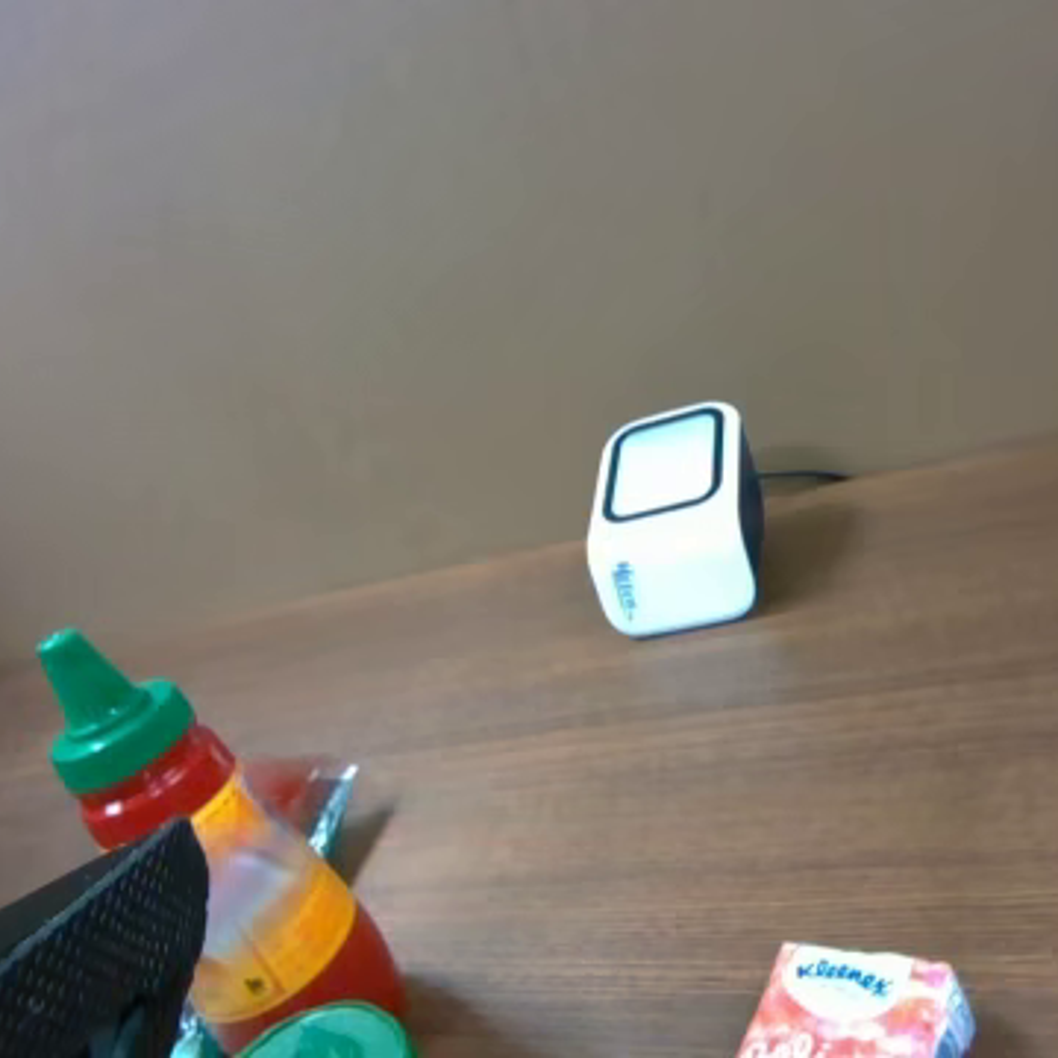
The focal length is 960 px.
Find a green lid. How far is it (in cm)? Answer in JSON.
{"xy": [130, 718], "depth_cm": 28.6}
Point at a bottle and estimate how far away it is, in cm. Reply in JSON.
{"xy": [295, 956], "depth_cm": 30.9}
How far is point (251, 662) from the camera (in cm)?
71.4
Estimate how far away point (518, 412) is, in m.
0.670
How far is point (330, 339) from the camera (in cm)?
67.8
